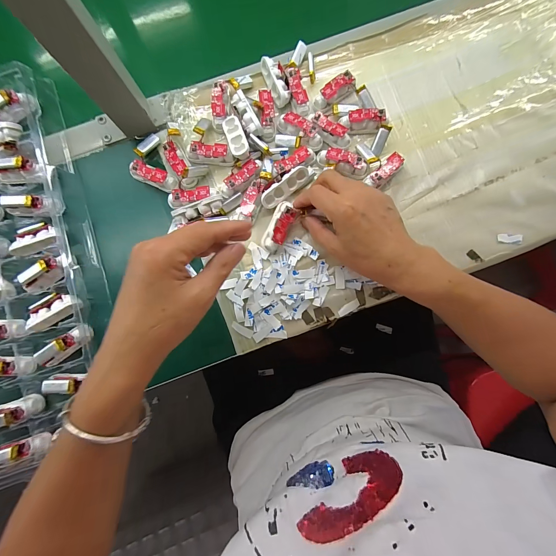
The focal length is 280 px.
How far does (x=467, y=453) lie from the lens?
235mm

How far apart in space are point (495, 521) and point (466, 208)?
0.983ft

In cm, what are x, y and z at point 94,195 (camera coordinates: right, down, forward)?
(-22.9, -10.3, 35.3)

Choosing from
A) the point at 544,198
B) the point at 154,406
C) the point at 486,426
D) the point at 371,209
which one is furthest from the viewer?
the point at 154,406

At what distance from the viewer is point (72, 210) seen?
0.341m

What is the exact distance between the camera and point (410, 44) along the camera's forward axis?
1.201 feet

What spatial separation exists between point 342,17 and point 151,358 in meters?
0.646

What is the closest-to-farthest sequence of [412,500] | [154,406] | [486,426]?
[412,500]
[486,426]
[154,406]

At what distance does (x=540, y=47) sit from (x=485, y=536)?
1.748ft

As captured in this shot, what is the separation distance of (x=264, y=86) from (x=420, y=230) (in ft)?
0.883

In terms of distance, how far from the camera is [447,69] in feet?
1.188

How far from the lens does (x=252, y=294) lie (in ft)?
1.085

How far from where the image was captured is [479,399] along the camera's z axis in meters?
0.583

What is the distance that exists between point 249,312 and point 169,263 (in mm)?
147

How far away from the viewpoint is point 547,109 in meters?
0.349

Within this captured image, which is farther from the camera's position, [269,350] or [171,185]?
[269,350]

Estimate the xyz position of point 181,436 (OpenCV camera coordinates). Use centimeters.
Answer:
(-33.9, 55.4, 99.5)

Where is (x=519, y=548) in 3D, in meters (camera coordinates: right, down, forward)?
(0.139, 0.155, 0.162)

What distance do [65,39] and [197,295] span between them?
24.1 centimetres

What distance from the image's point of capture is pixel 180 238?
0.203m

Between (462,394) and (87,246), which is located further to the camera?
(462,394)

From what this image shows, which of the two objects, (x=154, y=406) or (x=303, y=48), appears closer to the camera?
(x=303, y=48)

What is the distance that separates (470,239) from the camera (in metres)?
0.335
